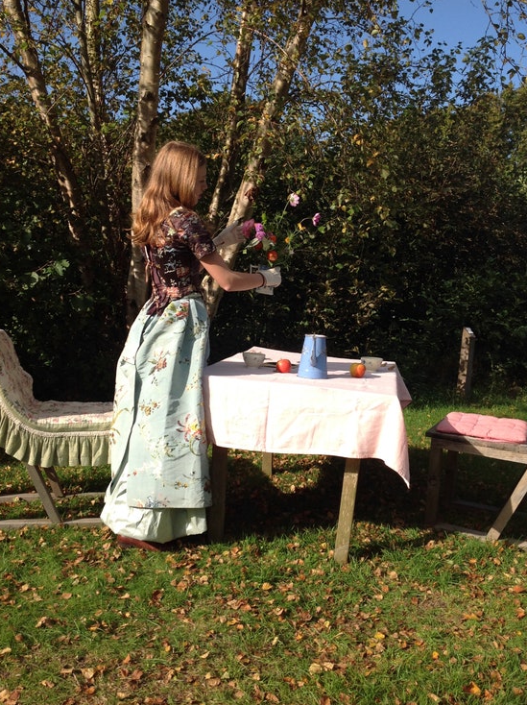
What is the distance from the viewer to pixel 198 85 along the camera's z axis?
5735 mm

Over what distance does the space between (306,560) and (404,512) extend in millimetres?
962

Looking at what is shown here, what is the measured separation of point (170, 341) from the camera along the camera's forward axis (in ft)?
10.9

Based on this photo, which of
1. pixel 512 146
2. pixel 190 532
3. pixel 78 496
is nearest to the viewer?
pixel 190 532

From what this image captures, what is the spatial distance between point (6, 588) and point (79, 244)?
3736mm

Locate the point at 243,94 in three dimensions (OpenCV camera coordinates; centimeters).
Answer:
(-19, -237, 625)

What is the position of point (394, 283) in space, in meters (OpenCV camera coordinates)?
(1.61, -0.85, 8.36)

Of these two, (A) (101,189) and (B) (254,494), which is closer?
(B) (254,494)

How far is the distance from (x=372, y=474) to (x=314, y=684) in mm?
2513

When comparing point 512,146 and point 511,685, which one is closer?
point 511,685

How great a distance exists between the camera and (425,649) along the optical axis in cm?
269

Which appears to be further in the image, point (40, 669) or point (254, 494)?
point (254, 494)

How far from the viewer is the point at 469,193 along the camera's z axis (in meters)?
9.02

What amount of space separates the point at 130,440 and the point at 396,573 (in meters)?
1.47

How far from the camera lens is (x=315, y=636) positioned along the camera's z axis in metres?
2.79

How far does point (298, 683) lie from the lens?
8.08ft

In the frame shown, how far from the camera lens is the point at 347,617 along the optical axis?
2953 mm

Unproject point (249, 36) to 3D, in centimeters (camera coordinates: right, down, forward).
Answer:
(-11, -247, 530)

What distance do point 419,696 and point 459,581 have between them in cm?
99

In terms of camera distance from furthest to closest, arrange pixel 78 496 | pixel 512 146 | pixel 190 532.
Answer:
pixel 512 146 → pixel 78 496 → pixel 190 532

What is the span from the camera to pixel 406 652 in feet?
8.77

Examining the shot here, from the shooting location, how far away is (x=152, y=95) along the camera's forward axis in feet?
16.6

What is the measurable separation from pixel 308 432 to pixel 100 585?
120 centimetres
